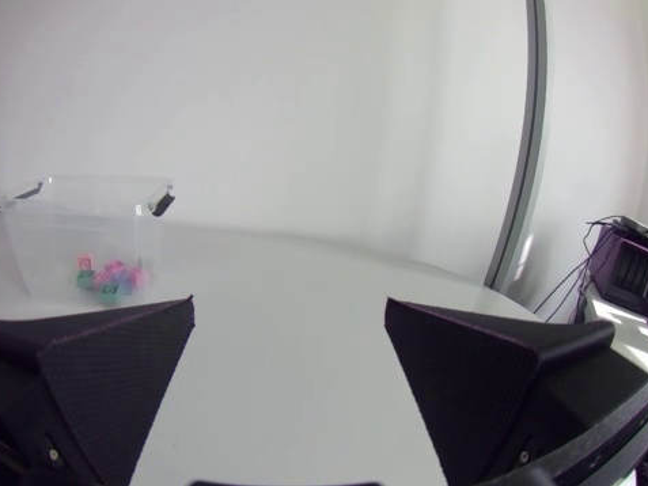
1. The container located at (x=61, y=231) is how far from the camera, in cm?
About 30.5 cm.
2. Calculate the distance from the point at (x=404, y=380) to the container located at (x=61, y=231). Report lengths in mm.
About 502 mm.
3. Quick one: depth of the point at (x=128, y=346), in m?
About 0.067 m.
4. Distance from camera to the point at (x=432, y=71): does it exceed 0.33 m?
Yes.
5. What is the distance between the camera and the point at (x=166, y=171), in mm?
About 709 mm.
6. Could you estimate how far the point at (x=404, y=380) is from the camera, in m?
About 0.372 m.
